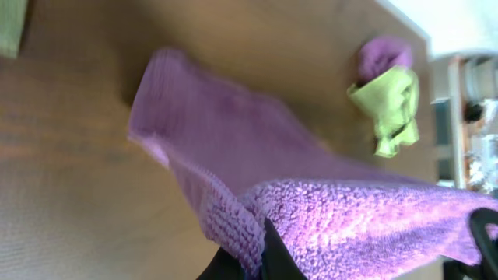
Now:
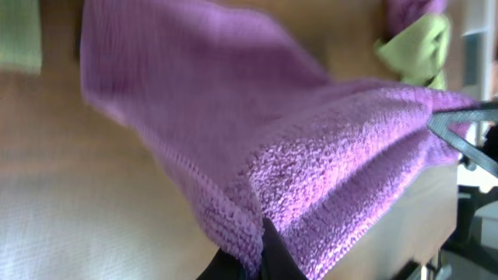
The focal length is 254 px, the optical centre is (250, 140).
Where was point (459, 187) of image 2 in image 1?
hidden
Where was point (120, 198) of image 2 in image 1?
[73, 197]
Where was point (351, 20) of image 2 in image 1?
[327, 64]
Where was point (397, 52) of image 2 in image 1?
[370, 97]
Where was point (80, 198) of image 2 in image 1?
[27, 190]
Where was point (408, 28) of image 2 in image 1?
[379, 77]
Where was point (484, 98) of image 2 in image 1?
[457, 156]
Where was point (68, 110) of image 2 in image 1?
[35, 98]
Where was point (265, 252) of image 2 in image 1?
on the gripper
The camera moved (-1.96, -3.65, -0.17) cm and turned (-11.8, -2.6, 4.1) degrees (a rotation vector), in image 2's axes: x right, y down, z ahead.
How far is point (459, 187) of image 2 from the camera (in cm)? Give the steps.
In image 1: hidden, so can't triangulate
Depth by eye ≈ 134.3 cm
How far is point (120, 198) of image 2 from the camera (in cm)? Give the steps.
In image 1: (73, 197)
Lens distortion: small
Corrected for the turn = (73, 197) rotated by (11.8, 2.6, -4.1) degrees = (97, 154)
Shift in y = 154 - 198 = -44 px
Pixels from centre = 154 - 140 = 14 px
Depth = (focal length × move down - pixels from centre × move ahead) / shift = (254 × (-3.65) - 14 × (-0.17)) / (-44) = (-927.1 - (-2.38)) / (-44) = -924.72 / (-44) = 21.0 cm
